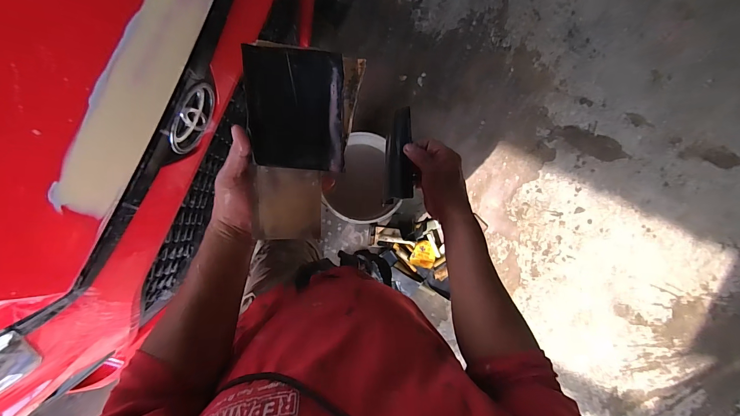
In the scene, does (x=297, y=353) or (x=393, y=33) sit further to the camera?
(x=393, y=33)

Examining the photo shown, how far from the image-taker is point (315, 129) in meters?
0.408

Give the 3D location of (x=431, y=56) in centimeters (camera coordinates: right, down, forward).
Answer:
(26.6, -66.2, 146.6)

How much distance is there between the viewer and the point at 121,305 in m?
0.646

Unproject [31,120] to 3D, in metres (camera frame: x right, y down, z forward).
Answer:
(-0.451, -0.117, 0.449)

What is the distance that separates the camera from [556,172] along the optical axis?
1484 millimetres

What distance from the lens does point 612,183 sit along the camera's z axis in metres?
1.495

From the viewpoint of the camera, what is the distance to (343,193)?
1.168 m

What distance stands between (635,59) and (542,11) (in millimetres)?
473

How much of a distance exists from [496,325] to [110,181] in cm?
59.3

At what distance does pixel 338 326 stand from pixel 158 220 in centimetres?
47.5

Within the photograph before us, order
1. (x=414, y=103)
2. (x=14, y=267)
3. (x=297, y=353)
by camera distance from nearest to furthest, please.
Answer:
1. (x=297, y=353)
2. (x=14, y=267)
3. (x=414, y=103)

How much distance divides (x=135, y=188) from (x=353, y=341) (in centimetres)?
45.3

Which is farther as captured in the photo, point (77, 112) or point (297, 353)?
point (77, 112)

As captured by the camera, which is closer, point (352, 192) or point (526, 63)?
point (352, 192)

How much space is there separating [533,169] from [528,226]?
0.253 metres

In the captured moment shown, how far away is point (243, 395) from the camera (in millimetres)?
266

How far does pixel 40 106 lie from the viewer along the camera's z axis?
0.449 m

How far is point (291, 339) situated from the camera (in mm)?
342

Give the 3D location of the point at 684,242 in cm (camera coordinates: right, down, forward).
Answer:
(142.2, 15.4, 152.1)

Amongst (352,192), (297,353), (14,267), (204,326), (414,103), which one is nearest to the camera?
(297,353)

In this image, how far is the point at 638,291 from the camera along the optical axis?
5.007 feet

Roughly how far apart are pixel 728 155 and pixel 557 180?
32.12 inches
